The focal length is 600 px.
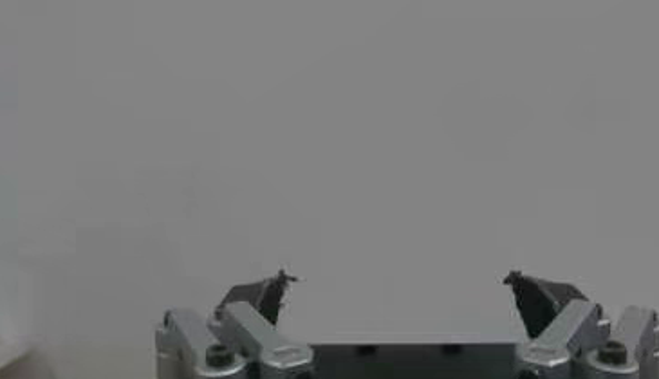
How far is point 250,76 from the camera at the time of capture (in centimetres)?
61.5

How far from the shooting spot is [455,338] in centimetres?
64.3

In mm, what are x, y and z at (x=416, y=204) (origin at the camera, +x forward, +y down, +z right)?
(623, 16, 92)

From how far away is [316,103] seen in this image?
61.4cm

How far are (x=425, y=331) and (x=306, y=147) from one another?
23.4 centimetres

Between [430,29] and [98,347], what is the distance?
1.611 ft

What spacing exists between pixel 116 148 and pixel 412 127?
0.311 meters

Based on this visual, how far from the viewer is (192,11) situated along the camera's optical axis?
610 millimetres

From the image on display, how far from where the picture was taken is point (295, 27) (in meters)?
0.604

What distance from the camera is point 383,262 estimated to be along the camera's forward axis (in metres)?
0.635

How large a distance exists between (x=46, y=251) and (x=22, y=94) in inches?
6.62

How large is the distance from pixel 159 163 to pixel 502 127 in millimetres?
361

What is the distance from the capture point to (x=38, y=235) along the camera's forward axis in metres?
0.657

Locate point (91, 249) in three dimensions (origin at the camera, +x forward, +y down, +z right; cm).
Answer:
(65.5, 6.3, -25.3)

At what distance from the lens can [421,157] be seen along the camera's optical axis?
0.615 metres

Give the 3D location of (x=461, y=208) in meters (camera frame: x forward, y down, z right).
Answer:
(0.620, 0.020, 0.139)

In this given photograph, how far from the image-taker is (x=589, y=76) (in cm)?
58.9

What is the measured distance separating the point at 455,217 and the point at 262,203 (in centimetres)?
20.4
